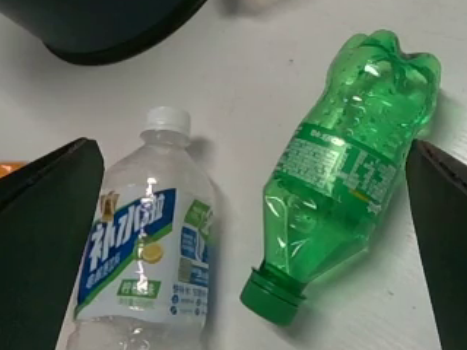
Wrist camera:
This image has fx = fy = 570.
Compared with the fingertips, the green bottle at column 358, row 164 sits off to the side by 5 cm to the right.
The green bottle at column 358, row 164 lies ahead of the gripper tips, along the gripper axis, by 7 cm.
